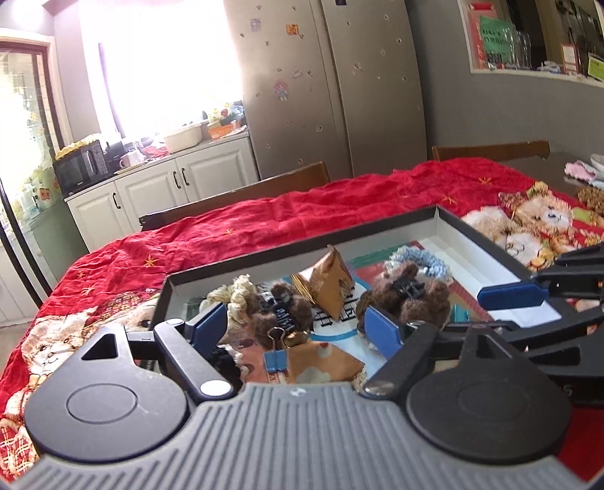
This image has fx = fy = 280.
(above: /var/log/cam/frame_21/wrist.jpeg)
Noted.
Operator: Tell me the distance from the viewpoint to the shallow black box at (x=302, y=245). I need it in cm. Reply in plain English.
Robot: The depth is 29.4 cm.
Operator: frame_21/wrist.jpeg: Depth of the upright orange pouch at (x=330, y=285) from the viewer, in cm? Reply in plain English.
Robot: 22.6 cm, roughly.
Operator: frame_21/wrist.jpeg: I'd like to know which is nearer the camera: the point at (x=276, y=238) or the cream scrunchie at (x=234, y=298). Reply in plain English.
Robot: It's the cream scrunchie at (x=234, y=298).
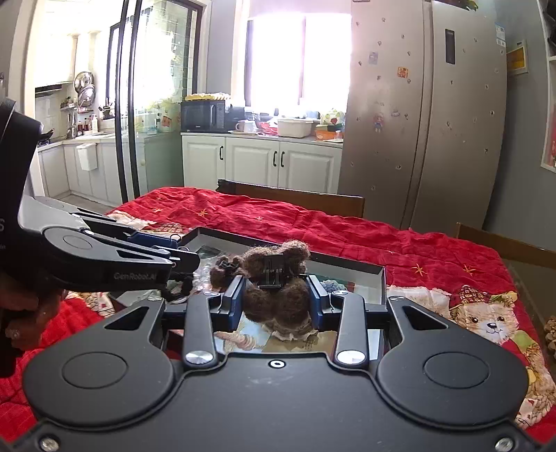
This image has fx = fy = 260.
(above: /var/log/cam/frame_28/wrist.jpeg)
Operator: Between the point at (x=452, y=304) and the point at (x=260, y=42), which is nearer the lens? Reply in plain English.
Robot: The point at (x=452, y=304) sits closer.
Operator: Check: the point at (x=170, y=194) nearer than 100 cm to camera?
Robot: yes
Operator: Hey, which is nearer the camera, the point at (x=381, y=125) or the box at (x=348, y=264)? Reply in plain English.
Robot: That would be the box at (x=348, y=264).
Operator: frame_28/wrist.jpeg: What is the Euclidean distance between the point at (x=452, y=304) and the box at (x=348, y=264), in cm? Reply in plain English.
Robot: Close to 18.8 cm.
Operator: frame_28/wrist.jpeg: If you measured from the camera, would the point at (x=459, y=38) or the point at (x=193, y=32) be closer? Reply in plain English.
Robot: The point at (x=459, y=38) is nearer the lens.
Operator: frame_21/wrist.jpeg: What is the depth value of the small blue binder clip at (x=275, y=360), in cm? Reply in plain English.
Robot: Depth: 19.7 cm.
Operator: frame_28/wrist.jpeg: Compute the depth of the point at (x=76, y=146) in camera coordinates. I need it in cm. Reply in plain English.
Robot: The depth is 224.6 cm.
